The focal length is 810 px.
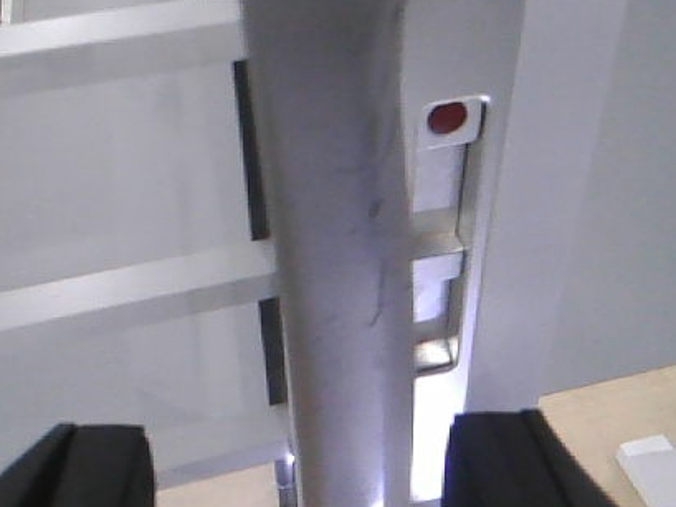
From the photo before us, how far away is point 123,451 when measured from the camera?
11.0 centimetres

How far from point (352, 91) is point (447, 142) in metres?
0.152

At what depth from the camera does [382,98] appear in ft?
0.362

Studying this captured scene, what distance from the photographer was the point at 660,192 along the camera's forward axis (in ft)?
5.882

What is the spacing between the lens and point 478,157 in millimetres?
261

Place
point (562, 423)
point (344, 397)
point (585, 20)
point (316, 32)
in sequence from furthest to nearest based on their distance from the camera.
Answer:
1. point (562, 423)
2. point (585, 20)
3. point (344, 397)
4. point (316, 32)

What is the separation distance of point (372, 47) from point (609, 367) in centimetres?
142.2

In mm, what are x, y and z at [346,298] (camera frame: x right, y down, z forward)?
(1, 7, 127)

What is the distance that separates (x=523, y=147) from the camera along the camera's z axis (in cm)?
26.0

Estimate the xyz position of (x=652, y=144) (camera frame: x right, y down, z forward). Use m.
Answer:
(0.717, -0.250, 1.931)

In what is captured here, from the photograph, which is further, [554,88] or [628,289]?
[628,289]

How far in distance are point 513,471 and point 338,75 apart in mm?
55

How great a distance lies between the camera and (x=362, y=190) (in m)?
0.115

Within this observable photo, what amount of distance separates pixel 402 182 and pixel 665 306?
5.046ft

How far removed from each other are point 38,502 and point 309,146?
0.057m

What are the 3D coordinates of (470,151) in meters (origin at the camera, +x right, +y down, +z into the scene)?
(0.041, -0.032, 0.260)

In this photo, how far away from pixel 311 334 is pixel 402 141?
3.5cm

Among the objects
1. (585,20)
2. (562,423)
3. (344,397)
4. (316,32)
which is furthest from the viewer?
(562,423)

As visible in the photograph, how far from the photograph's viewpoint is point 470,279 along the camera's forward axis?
0.917ft

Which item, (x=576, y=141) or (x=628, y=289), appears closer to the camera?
(x=576, y=141)

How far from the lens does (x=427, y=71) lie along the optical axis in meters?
0.248

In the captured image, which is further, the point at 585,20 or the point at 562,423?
the point at 562,423

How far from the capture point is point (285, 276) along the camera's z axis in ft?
0.414
